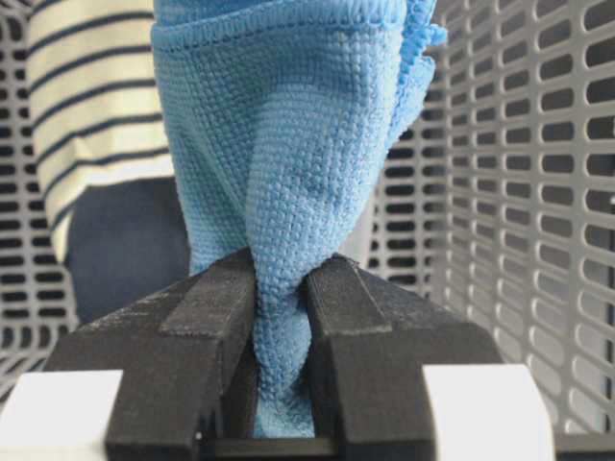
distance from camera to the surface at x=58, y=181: 13.0 in
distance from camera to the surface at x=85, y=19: 12.6 in
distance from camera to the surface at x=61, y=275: 16.2 in
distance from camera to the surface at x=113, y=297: 14.1 in
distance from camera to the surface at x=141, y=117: 12.7 in
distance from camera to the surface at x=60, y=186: 13.0 in
